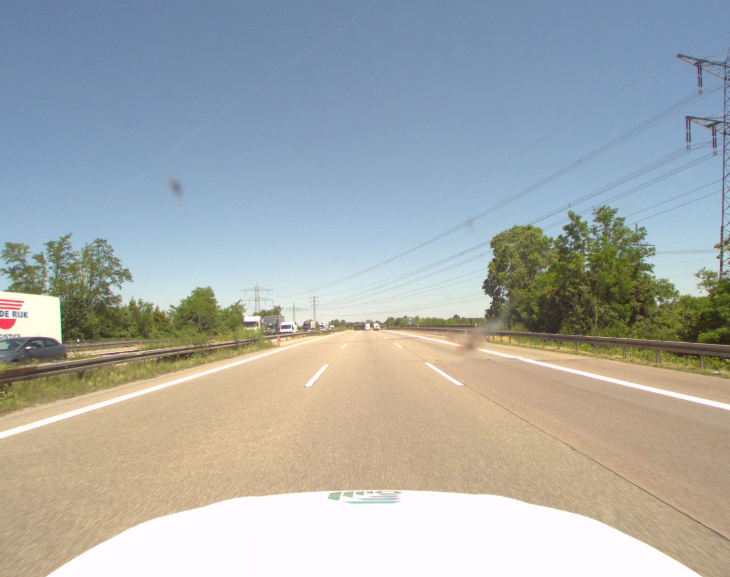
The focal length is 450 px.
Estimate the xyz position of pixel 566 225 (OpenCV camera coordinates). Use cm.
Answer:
(1440, -438, 3301)

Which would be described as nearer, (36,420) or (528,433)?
(528,433)

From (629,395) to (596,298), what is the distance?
862 inches

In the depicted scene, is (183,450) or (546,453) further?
(183,450)

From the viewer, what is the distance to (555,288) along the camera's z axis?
36.4 m

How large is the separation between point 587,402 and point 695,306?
13.7 metres

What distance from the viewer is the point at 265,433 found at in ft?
20.7

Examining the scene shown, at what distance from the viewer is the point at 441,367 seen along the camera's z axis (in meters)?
15.4

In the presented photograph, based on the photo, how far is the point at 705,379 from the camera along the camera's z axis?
36.2 ft

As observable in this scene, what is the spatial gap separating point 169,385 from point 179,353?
21.1ft

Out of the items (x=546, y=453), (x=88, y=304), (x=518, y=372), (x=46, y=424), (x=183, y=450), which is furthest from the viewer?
(x=88, y=304)

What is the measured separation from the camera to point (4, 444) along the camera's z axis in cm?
592

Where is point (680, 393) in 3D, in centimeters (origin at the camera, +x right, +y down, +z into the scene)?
(635, 210, 906)

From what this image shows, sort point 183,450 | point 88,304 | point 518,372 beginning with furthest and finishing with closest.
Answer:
1. point 88,304
2. point 518,372
3. point 183,450

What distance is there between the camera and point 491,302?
217 feet

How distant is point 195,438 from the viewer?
6.02 metres

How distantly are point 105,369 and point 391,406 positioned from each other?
10.1 m

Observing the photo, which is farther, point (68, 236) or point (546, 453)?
point (68, 236)

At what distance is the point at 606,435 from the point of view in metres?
5.89

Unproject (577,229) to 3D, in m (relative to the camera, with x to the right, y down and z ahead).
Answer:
(15.03, -4.04, 32.56)

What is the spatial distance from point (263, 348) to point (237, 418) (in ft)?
75.6

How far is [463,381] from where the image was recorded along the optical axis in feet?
38.1

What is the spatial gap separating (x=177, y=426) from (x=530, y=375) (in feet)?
30.8
